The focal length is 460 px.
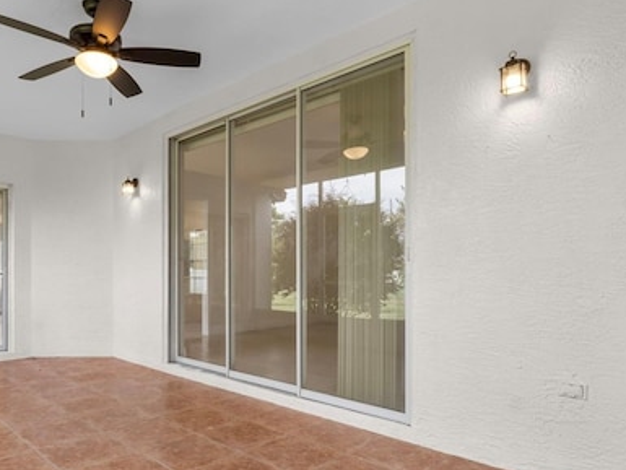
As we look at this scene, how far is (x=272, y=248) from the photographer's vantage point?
421cm

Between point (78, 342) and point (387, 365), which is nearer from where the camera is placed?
point (387, 365)

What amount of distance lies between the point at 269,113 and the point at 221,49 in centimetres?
74

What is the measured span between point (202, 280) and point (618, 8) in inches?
153

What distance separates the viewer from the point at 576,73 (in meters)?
2.78

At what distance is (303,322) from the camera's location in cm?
392

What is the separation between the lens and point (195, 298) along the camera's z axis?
4986 millimetres

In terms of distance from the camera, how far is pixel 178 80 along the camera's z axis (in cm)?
429

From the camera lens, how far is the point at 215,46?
12.3 feet

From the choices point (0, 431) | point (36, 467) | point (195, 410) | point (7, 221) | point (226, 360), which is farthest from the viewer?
point (7, 221)

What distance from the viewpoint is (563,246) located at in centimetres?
276

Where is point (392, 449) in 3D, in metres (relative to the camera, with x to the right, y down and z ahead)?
(0.49, 1.41, 3.06)

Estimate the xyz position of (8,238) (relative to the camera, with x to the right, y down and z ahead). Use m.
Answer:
(-4.02, 0.03, 5.47)

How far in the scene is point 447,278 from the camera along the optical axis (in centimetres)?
311

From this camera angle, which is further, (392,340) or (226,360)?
(226,360)

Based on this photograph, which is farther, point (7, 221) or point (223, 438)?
point (7, 221)

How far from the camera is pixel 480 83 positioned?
121 inches

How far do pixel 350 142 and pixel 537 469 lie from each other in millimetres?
2450

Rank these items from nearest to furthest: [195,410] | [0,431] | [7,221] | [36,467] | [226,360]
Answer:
[36,467]
[0,431]
[195,410]
[226,360]
[7,221]

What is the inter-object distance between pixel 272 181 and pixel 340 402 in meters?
2.01

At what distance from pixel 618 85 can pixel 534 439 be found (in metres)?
1.93

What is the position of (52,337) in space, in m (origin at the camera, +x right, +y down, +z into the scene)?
(-3.48, 1.37, 5.57)

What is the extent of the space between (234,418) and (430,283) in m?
1.80
